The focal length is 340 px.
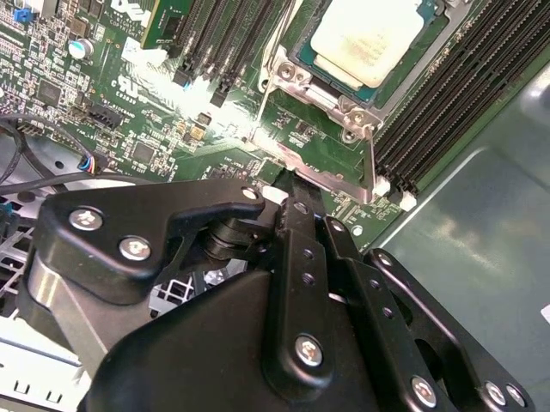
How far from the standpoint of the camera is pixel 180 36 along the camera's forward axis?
0.166m

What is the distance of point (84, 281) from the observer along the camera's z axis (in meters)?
0.067

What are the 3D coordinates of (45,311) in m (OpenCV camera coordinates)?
(-0.049, 0.023, 0.072)

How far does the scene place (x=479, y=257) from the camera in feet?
0.762

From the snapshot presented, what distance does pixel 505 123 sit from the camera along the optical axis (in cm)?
18.3

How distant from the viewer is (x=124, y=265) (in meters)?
0.066

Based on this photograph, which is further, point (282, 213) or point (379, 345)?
point (282, 213)

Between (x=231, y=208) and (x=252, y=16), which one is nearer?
(x=231, y=208)

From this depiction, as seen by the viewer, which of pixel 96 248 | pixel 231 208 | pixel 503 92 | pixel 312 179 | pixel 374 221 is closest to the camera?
pixel 96 248

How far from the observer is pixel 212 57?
0.173 m

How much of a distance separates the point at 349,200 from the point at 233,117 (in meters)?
0.090

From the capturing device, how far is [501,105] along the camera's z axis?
0.186m

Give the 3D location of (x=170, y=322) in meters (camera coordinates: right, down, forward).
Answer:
(-0.019, 0.022, 0.063)

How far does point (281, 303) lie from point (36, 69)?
0.194 metres

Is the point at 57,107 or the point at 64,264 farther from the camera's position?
the point at 57,107

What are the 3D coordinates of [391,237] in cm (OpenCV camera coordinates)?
(7.9, 2.2, 22.8)

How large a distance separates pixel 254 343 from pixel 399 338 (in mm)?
34

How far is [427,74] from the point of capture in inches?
6.98

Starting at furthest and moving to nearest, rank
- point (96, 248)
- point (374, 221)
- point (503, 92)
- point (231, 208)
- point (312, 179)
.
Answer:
point (374, 221), point (503, 92), point (312, 179), point (231, 208), point (96, 248)

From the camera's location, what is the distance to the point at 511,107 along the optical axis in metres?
0.184

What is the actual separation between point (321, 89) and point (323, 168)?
4.9cm

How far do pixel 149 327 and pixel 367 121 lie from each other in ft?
0.536
